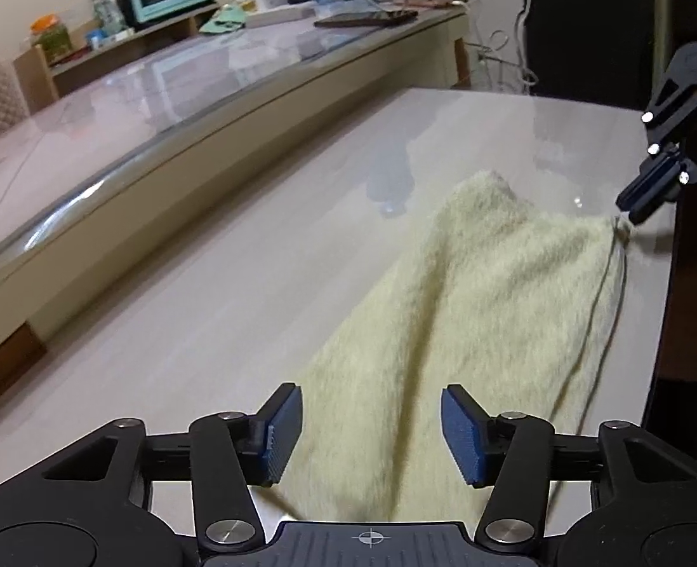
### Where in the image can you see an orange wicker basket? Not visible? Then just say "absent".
absent

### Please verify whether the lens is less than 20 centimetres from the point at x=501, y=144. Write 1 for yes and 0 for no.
0

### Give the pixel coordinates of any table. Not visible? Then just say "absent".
x=216, y=304

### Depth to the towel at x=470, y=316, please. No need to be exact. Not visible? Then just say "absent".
27 centimetres

